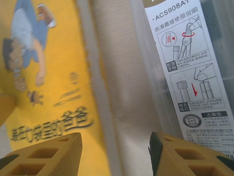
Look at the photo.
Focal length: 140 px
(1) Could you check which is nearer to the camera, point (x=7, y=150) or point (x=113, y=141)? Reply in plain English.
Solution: Pretty sure it's point (x=113, y=141).
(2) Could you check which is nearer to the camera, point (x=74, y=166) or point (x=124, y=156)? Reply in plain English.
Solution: Pretty sure it's point (x=74, y=166).
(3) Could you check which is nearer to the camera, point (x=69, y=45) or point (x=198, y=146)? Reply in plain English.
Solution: Pretty sure it's point (x=198, y=146).
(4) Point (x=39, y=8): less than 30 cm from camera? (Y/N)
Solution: Y
